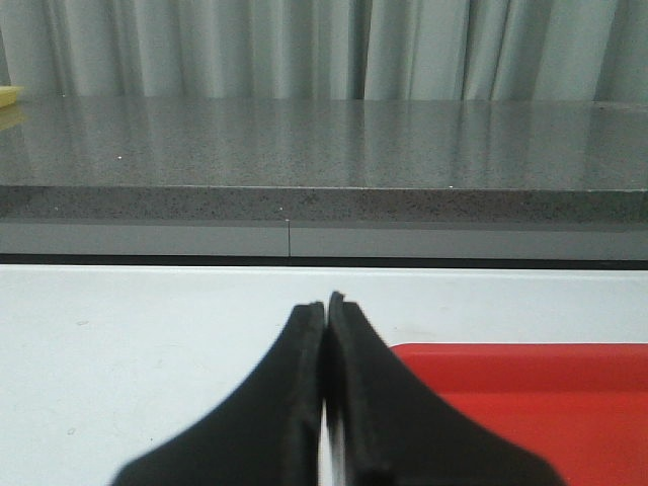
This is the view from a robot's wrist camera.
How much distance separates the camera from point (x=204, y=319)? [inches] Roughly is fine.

19 inches

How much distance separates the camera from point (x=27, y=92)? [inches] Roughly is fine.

44 inches

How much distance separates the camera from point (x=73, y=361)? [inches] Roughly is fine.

16 inches

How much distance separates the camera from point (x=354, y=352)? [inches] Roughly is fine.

4 inches

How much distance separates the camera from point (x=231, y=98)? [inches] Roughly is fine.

44 inches

